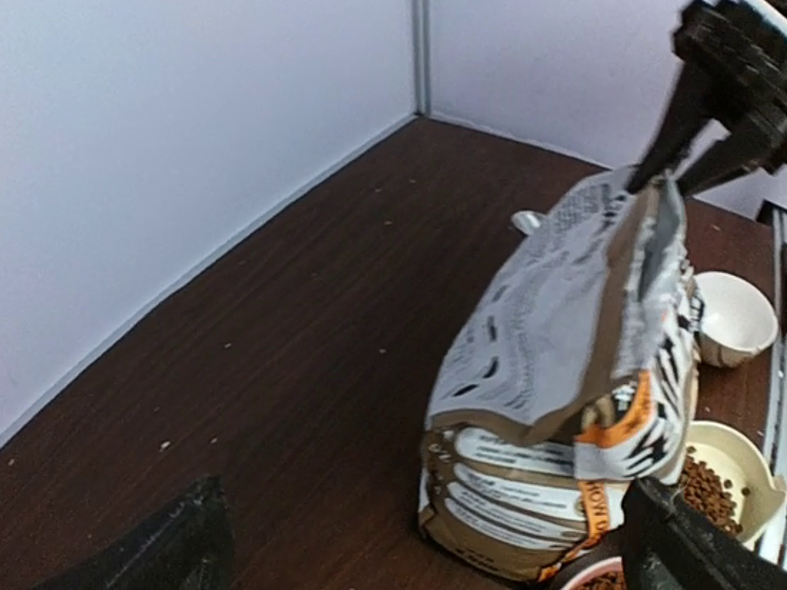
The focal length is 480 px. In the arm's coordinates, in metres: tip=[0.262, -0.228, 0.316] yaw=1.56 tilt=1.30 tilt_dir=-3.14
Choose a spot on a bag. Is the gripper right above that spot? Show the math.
Bag: at (563, 397)
Going straight down, the gripper lands: below the picture
Offset right in the picture ~ 0.049 m
Offset up in the picture ~ 0.064 m
Picture right, in the arm's axes = (cos(yaw), sin(yaw)) = (cos(1.56), sin(1.56)) = (0.011, 1.000)
Picture up, in the arm's axes = (-sin(yaw), cos(yaw)) = (-1.000, 0.011)
Move = offset right * picture right + offset up * picture up = 0.049 * (0.011, 1.000) + 0.064 * (-1.000, 0.011) = (-0.063, 0.050) m
Target = tip + move = (0.262, -0.228) + (-0.063, 0.050) = (0.199, -0.178) m
Distance to move = sqrt((-0.063)**2 + 0.050**2) = 0.080 m
Lined up (within 0.02 m)? 0.080 >= 0.02, so no
